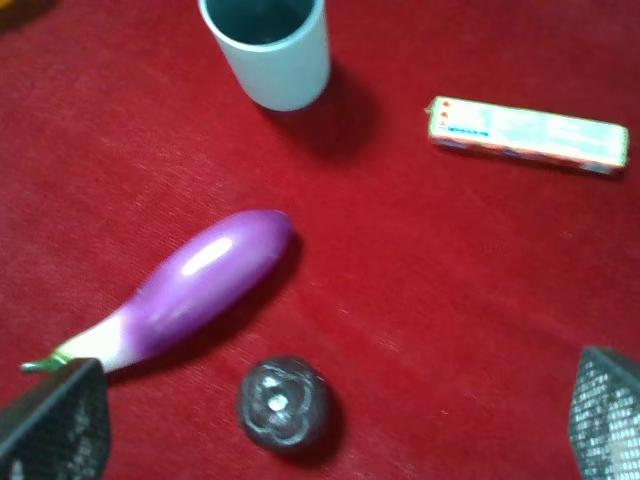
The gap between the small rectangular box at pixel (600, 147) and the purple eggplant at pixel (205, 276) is 11cm.
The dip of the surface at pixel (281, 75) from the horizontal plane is 87 degrees.
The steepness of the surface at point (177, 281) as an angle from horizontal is 5 degrees.
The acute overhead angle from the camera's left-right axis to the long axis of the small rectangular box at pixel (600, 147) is 12 degrees.
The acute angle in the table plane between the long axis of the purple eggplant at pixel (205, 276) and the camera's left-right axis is 33 degrees.
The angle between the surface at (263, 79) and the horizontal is 87 degrees.
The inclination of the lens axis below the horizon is 79 degrees.
